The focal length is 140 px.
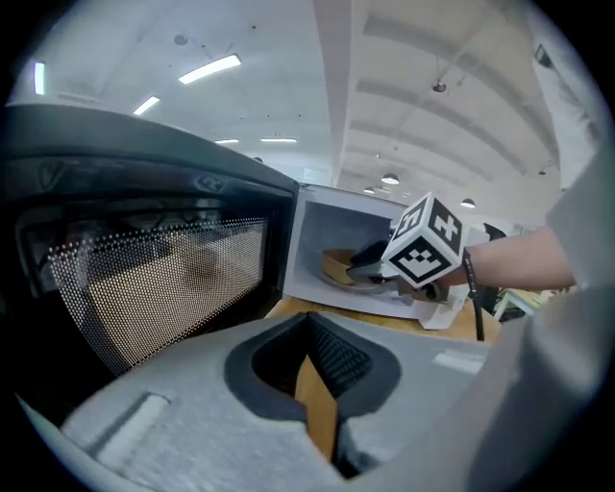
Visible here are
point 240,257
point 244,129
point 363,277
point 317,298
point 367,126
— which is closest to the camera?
point 240,257

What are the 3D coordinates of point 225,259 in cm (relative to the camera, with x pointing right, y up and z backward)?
(-9.0, -2.1, -15.0)

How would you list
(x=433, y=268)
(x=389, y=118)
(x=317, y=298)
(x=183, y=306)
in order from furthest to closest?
1. (x=389, y=118)
2. (x=317, y=298)
3. (x=433, y=268)
4. (x=183, y=306)

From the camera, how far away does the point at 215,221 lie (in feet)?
0.411

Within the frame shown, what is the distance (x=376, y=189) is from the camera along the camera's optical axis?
6.221m

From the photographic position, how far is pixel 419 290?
178mm

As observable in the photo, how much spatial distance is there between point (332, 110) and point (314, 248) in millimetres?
1857

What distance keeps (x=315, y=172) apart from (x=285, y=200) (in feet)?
17.724

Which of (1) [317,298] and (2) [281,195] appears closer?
(2) [281,195]

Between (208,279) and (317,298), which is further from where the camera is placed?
(317,298)

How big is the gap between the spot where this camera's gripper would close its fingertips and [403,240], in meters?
0.113

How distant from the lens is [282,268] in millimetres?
272

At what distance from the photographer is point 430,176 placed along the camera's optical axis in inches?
167.40

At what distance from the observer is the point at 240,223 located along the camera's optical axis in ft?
0.524

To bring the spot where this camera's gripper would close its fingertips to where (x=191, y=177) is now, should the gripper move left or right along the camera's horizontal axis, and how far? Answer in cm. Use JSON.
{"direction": "left", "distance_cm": 8.5}

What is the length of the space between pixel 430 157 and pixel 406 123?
1625mm

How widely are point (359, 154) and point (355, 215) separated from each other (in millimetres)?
5725

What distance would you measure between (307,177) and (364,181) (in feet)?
9.388

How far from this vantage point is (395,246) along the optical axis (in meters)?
0.147

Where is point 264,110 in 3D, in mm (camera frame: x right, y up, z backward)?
(-1212, 3862, -3332)

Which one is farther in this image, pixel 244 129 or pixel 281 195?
pixel 244 129

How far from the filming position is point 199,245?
0.114 meters

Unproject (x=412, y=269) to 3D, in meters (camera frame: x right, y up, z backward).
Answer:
(0.123, -0.033, -0.143)

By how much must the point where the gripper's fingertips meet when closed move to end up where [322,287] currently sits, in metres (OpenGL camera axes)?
(0.029, -0.050, -0.201)

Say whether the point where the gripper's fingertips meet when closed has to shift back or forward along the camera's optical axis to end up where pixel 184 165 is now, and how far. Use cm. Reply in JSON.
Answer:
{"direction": "back", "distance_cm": 4.0}

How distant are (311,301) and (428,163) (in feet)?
19.779

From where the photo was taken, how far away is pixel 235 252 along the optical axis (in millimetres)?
164
